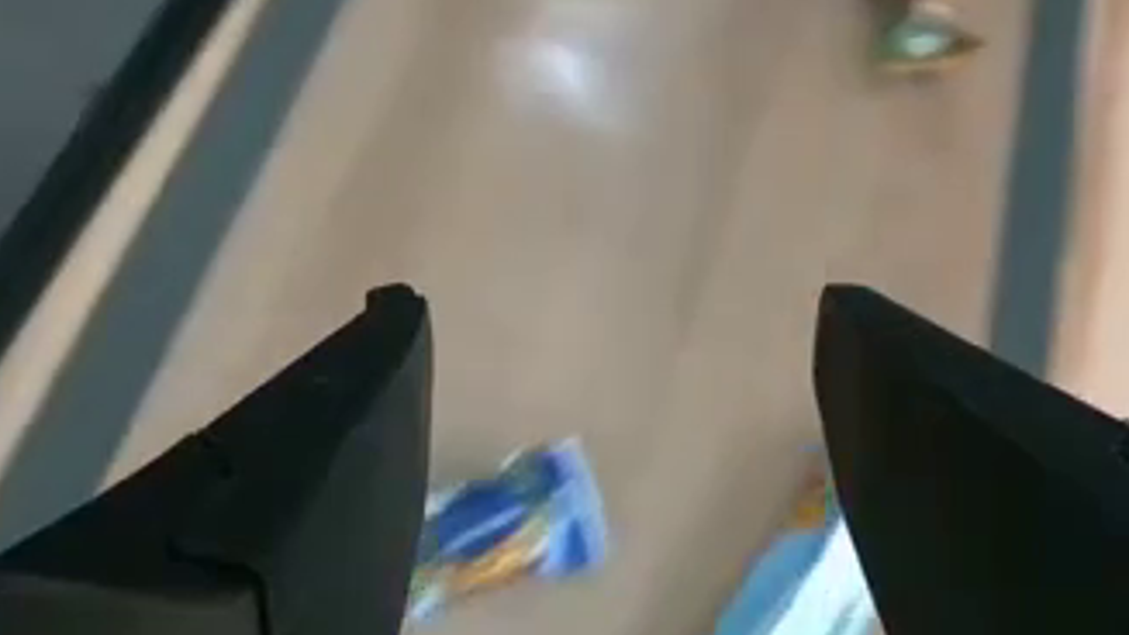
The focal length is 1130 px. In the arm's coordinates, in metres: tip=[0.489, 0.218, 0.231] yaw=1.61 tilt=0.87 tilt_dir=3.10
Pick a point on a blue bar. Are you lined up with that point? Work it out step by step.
Blue bar: at (495, 519)
Where the gripper would land if lowered straight down: (500, 631)
Error right in the picture ≈ -0.004 m
Error up in the picture ≈ 0.026 m
Picture right, in the arm's axes = (cos(yaw), sin(yaw)) = (cos(1.61), sin(1.61)) = (-0.039, 0.999)
Picture up, in the arm's axes = (-sin(yaw), cos(yaw)) = (-0.999, -0.039)
Move = error right · picture right + error up · picture up = -0.004 · (-0.039, 0.999) + 0.026 · (-0.999, -0.039) = (-0.026, -0.005) m
New position = tip + move = (0.489, 0.218) + (-0.026, -0.005) = (0.463, 0.213) m
Distance to move = √((-0.026)² + (-0.005)²) = 0.026 m
Lined up (within 0.02 m)? 0.026 ≥ 0.02, so no
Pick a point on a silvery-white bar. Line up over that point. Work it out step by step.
Silvery-white bar: at (775, 612)
Where the gripper would land if lowered straight down: (500, 631)
Error right in the picture ≈ 0.073 m
Error up in the picture ≈ 0.004 m
Picture right, in the arm's axes = (cos(yaw), sin(yaw)) = (cos(1.61), sin(1.61)) = (-0.039, 0.999)
Picture up, in the arm's axes = (-sin(yaw), cos(yaw)) = (-0.999, -0.039)
Move = error right · picture right + error up · picture up = 0.073 · (-0.039, 0.999) + 0.004 · (-0.999, -0.039) = (-0.007, 0.073) m
New position = tip + move = (0.489, 0.218) + (-0.007, 0.073) = (0.482, 0.291) m
Distance to move = √((-0.007)² + 0.073²) = 0.073 m
Already lined up (within 0.02 m)? 0.073 ≥ 0.02, so no
